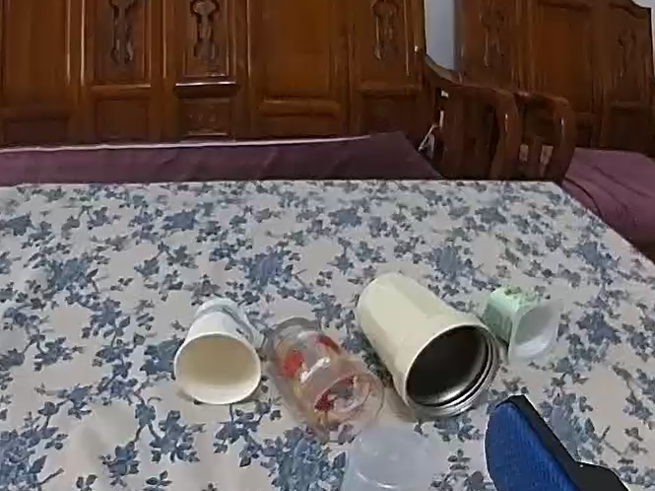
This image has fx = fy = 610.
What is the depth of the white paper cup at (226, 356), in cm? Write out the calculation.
Real size ≈ 7.1 cm
Edge pixels: (183, 337), (261, 372)
Apparent size = √((261 − 183)² + (372 − 337)²) = 85 px
Depth = focal length × real size ÷ apparent size = 610 × 7.1 ÷ 85 = 51.0 cm
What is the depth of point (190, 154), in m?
1.456
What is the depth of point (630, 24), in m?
1.524
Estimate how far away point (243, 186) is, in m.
0.951
